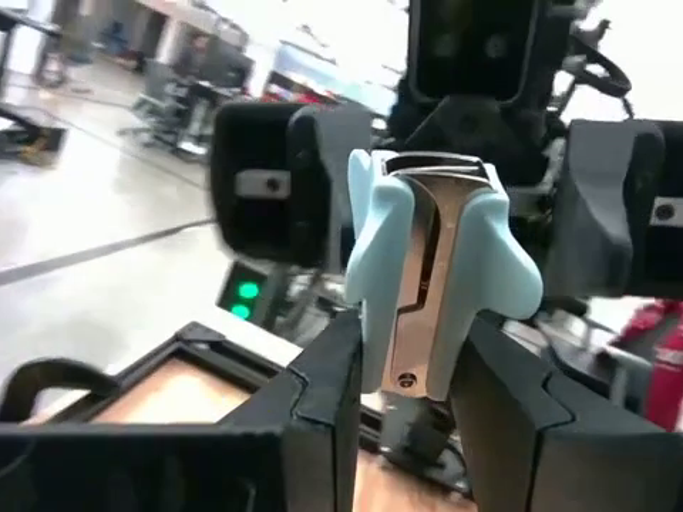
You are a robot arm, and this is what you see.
Point column 118, row 339 or point column 305, row 406: which one is nearer the camera? Reply in plain English.
Answer: For point column 118, row 339 versus point column 305, row 406, closer to the camera is point column 305, row 406.
Point column 37, row 124: less than 7.7 meters from camera?
Answer: Yes.
Which object has the greater depth, point column 130, row 214 or point column 171, row 204? Reply in plain English.
Answer: Between point column 130, row 214 and point column 171, row 204, the more distant from the lens is point column 171, row 204.
How far apart, point to point, are point column 37, row 124 and point column 130, row 214? Reply in plain English.
Answer: A straight line from point column 37, row 124 to point column 130, row 214 would be 1.01 meters long.
How do point column 4, row 39 and point column 638, row 185 compare, which is closer to the camera? Reply in plain English.
Answer: Weighing point column 4, row 39 against point column 638, row 185 for camera distance, the nearer is point column 638, row 185.
Please estimate how far point column 171, row 204 lies from point column 638, row 185. Reply in plain English.
Answer: The actual distance between point column 171, row 204 and point column 638, row 185 is close to 4.40 meters.
